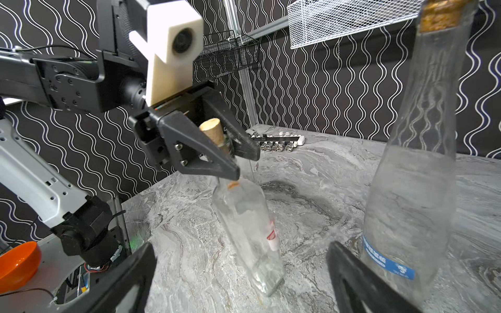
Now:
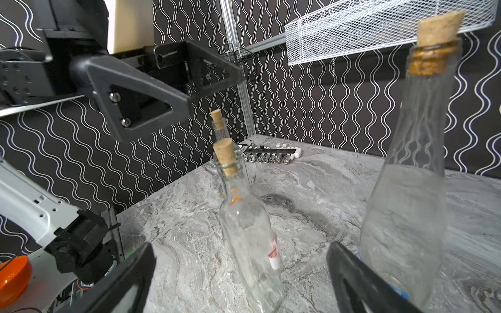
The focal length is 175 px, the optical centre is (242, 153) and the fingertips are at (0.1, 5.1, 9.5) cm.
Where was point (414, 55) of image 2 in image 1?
[425, 8]
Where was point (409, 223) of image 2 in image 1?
[415, 206]
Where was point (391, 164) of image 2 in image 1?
[395, 145]
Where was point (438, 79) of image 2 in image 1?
[452, 34]
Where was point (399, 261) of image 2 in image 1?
[405, 243]
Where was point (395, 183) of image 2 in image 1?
[400, 165]
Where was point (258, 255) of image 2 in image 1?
[258, 238]
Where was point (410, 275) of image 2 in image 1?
[416, 256]
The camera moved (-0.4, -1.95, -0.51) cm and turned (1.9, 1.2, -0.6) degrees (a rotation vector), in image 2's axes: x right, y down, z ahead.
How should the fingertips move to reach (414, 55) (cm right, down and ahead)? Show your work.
In image 1: (425, 8)
Lens distortion: small, but non-square pixels can throw off triangulation
Depth ~ 13.6 cm
Right of the camera ~ 13.4 cm
Down from the camera ~ -7.1 cm
Offset = (right, down, depth) - fingertips = (13.4, -7.1, 13.6) - (0.1, 5.1, 9.5) = (13.3, -12.2, 4.1) cm
Would closing now pinch that exact spot? no
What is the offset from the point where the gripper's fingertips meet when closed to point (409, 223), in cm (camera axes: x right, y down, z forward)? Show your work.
In image 1: (415, 206)
Lens distortion: small, but non-square pixels can throw off triangulation
Depth ~ 17.2 cm
Right of the camera ~ 16.4 cm
Down from the camera ~ 6.4 cm
Offset = (right, down, depth) - fingertips = (16.4, 6.4, 17.2) - (0.1, 5.1, 9.5) = (16.3, 1.3, 7.7) cm
Would closing now pinch that exact spot? no
